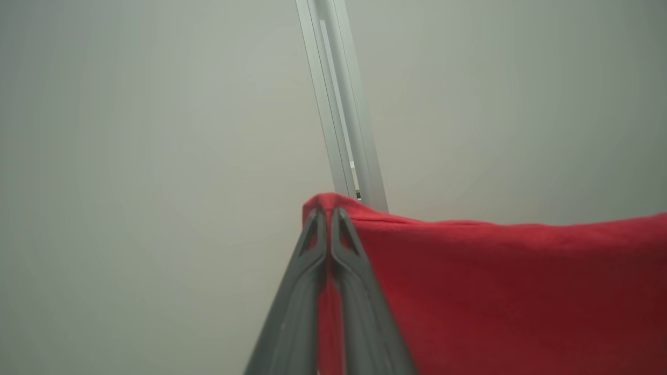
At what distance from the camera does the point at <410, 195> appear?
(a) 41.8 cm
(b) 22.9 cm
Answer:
a
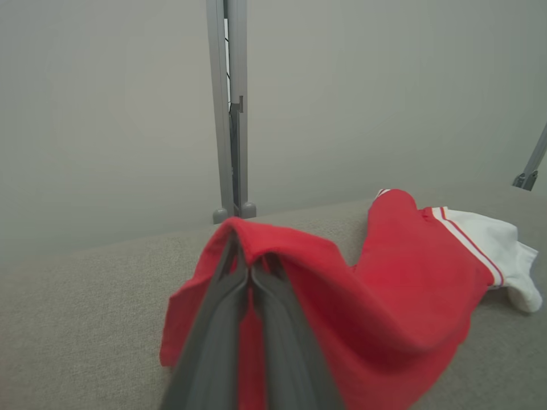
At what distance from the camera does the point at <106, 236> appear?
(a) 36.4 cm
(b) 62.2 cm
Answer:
b
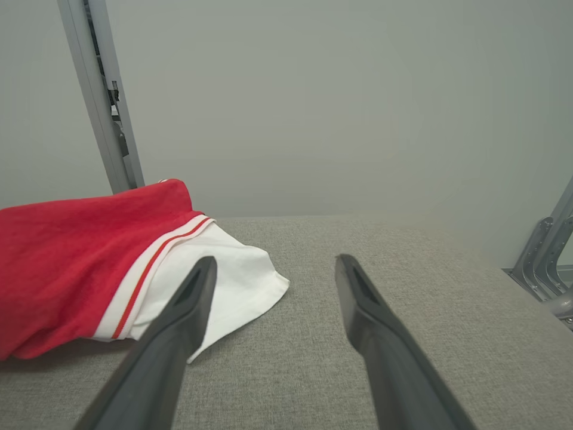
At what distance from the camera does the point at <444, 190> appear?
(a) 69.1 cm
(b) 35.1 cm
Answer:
a
